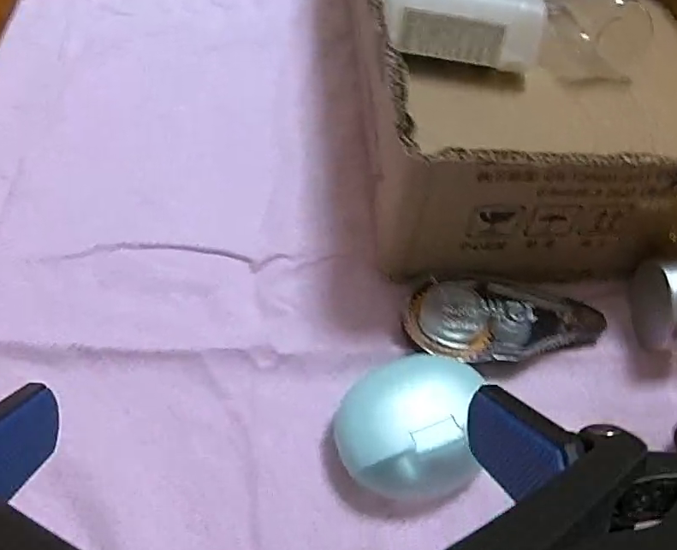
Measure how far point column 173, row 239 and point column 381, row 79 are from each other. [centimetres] I'd say 10.8 centimetres.
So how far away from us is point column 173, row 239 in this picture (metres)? The camera is 0.262 metres from point column 173, row 239.
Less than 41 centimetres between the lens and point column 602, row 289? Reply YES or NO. YES
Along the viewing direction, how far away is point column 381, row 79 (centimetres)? It's roughly 24.1 centimetres from the lens.
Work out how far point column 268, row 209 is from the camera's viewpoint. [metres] Around 0.275 metres.
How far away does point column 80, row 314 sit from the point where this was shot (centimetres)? Its depth is about 23.8 centimetres.
